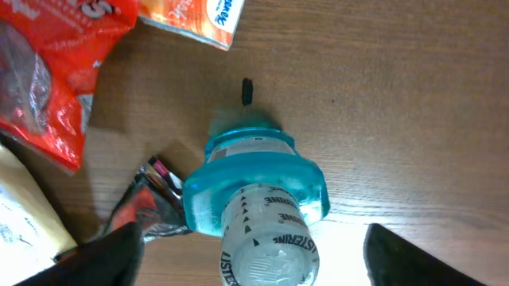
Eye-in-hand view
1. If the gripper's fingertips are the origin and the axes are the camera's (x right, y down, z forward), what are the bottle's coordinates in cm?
(0.4, -2.2, 2.3)
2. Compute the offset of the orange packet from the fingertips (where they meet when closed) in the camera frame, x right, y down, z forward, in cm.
(-3.8, -12.7, 9.9)
